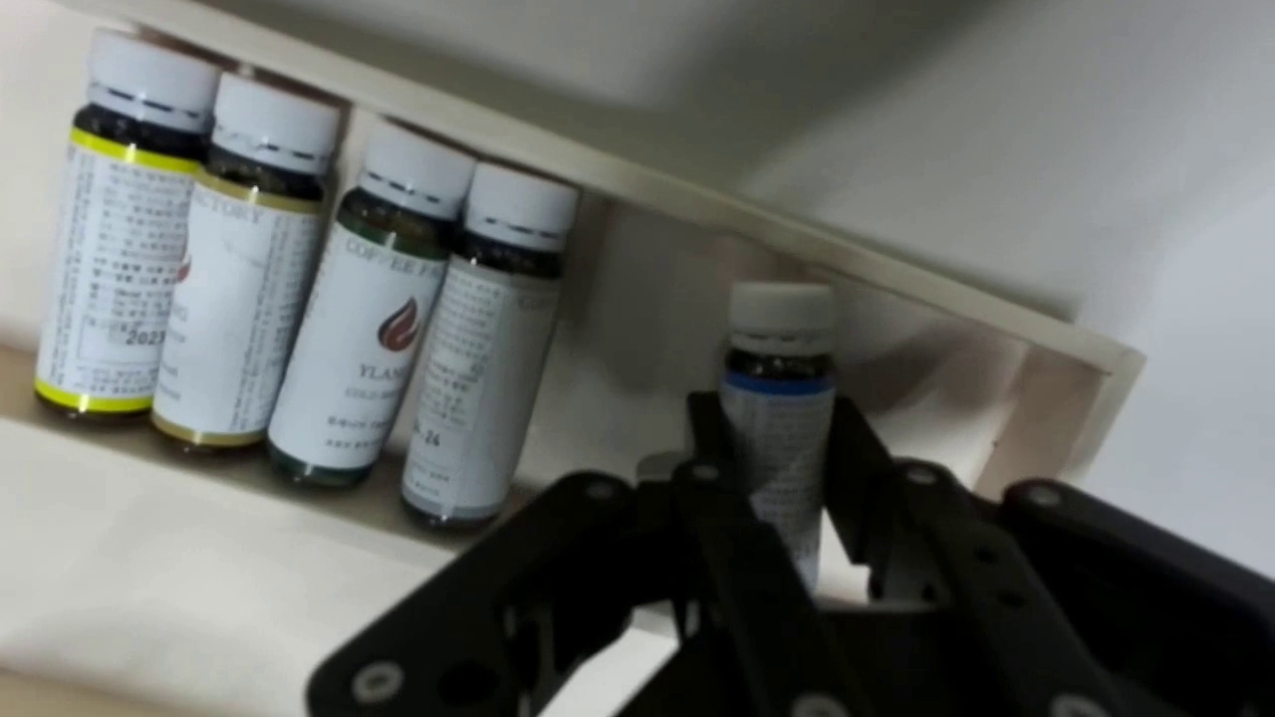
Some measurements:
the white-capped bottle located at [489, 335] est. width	25 millimetres
